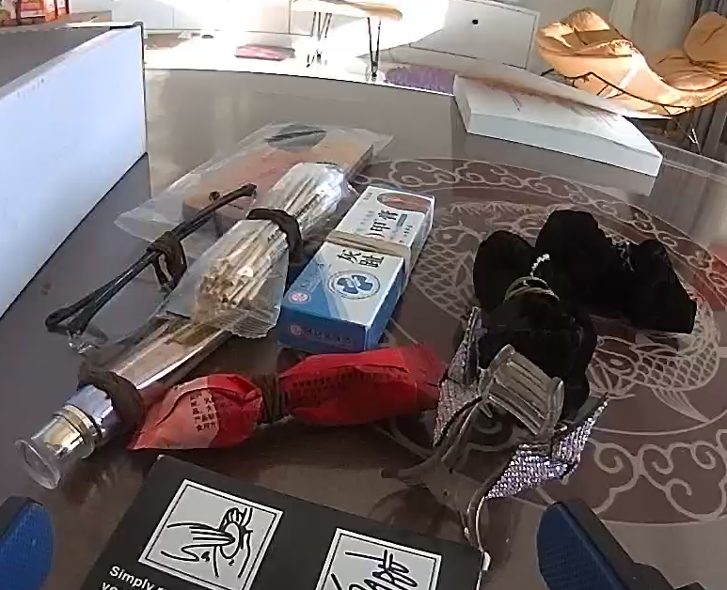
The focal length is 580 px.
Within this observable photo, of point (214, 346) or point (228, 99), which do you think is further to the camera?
point (228, 99)

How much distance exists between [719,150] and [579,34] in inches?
35.89

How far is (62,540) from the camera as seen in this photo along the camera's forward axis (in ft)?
0.548

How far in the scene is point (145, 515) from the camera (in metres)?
0.147

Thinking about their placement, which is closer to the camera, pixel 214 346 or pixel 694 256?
pixel 214 346

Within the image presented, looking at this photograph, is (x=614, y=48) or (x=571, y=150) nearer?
(x=571, y=150)

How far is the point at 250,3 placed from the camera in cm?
273.0

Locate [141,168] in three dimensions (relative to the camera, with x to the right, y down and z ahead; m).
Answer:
(-0.160, -0.095, 0.396)

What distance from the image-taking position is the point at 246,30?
2.816 meters

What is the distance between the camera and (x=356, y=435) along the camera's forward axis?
22.7 centimetres

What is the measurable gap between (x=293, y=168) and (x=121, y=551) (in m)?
0.231

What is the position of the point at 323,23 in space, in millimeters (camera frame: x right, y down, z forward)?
(-172, -1389, 2731)

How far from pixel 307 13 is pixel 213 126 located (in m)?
2.593

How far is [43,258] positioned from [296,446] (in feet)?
0.606

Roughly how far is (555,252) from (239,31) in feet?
9.694

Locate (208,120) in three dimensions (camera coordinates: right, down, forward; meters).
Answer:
(-0.134, -0.157, 0.488)

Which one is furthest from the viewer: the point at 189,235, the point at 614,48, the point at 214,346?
the point at 614,48

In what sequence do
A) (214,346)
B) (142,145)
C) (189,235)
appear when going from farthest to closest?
(142,145) > (189,235) > (214,346)

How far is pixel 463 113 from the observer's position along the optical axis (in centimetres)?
55.8

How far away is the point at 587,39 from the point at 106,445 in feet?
8.150

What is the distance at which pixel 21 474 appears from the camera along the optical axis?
0.602 feet

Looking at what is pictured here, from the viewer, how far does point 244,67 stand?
2.582 meters

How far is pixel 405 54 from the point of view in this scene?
2.867 m
